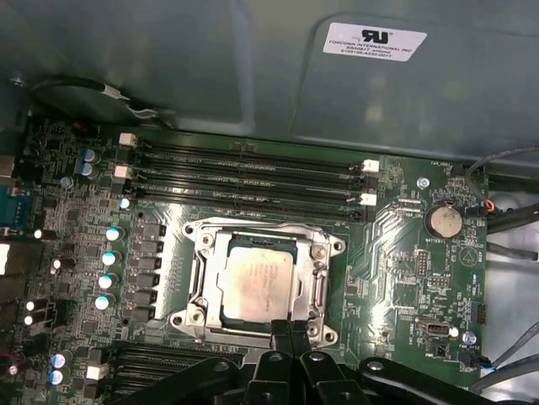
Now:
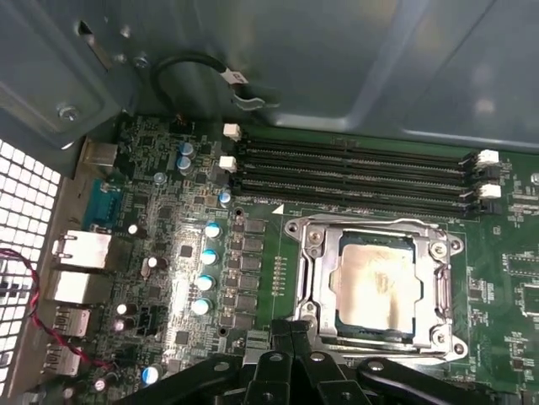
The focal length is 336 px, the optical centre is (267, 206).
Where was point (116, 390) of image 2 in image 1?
[33, 371]
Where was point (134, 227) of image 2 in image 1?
[39, 232]
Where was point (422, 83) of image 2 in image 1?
[289, 105]
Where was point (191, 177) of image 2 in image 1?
[97, 181]
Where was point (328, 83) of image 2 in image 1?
[208, 100]
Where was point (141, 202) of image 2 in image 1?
[50, 205]
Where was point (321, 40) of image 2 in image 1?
[178, 70]
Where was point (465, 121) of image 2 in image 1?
[348, 132]
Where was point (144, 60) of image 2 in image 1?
[20, 81]
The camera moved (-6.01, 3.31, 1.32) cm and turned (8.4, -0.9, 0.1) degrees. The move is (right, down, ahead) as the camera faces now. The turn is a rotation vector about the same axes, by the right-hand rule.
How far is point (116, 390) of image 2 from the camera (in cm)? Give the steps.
In image 1: (33, 371)
Lens distortion: small
Without the rotation = (33, 371) rotated by (-8.4, 0.9, -0.1) degrees = (21, 435)
Parallax in x = 21 - 116 = -95 px
Pixels from centre = 21 - 267 = -246 px
Depth = (focal length · move right - pixels from centre · move ahead) / parallax = (336 · (-6.01) - (-246) · 1.32) / (-95) = (-2019.36 - (-324.72)) / (-95) = -1694.64 / (-95) = 17.8 cm
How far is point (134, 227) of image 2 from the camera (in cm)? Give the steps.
In image 1: (39, 232)
Lens distortion: small
Without the rotation = (39, 232) rotated by (-8.4, 0.9, -0.1) degrees = (42, 282)
Parallax in x = 42 - 134 = -92 px
Pixels from centre = 42 - 267 = -225 px
Depth = (focal length · move right - pixels from centre · move ahead) / parallax = (336 · (-6.01) - (-225) · 1.32) / (-92) = (-2019.36 - (-297)) / (-92) = -1722.36 / (-92) = 18.7 cm
